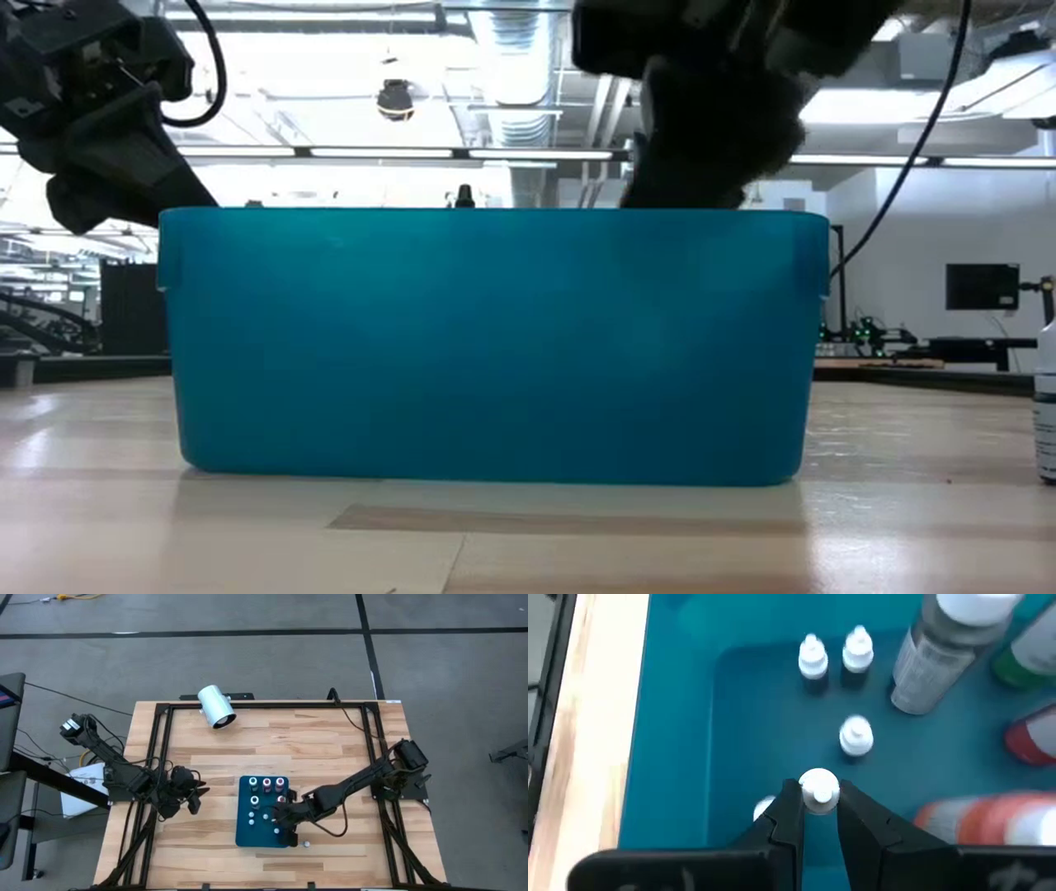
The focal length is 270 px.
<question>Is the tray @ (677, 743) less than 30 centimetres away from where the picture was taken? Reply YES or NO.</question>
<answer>YES</answer>
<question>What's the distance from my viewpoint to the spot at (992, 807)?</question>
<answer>9.3 centimetres</answer>
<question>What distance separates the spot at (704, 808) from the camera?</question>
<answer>17.6 centimetres</answer>
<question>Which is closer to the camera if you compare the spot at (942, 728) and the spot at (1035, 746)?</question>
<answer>the spot at (1035, 746)</answer>
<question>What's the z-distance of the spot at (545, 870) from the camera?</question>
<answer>18.4 centimetres</answer>
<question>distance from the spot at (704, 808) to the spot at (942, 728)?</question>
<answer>16.2 centimetres</answer>
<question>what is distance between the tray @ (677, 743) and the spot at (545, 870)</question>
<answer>13.9 centimetres</answer>
